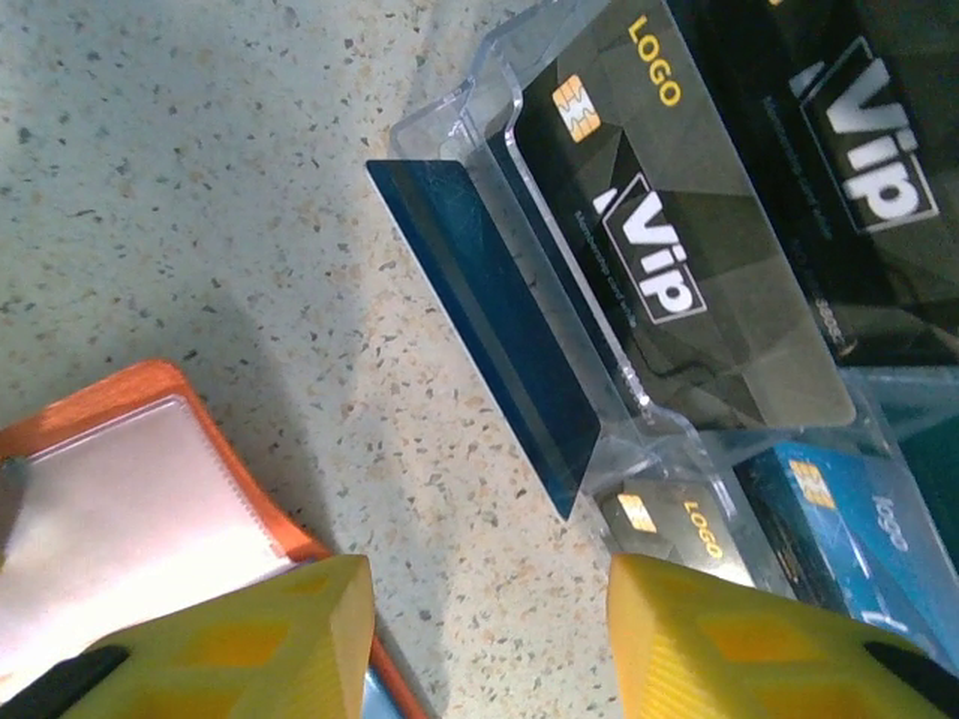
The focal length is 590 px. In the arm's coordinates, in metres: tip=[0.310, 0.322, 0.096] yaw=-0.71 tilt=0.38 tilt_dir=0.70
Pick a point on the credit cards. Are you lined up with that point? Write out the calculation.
Credit cards: pixel (675, 255)
Spot straight below the gripper: (470, 459)
Offset right in the image ≈ 0.040 m
Offset up in the image ≈ 0.054 m
Image right, in the arm's axes = (cos(yaw), sin(yaw)) = (cos(-0.71), sin(-0.71)) = (0.758, -0.652)
Image up, in the arm's axes = (-sin(yaw), cos(yaw)) = (0.652, 0.758)
Move = offset right · image right + offset up · image up = 0.040 · (0.758, -0.652) + 0.054 · (0.652, 0.758) = (0.066, 0.015) m
Goal = tip + move = (0.310, 0.322) + (0.066, 0.015) = (0.376, 0.337) m
Length of the move = √(0.066² + 0.015²) = 0.068 m
Lined up (within 0.02 m)? 0.068 ≥ 0.02, so no
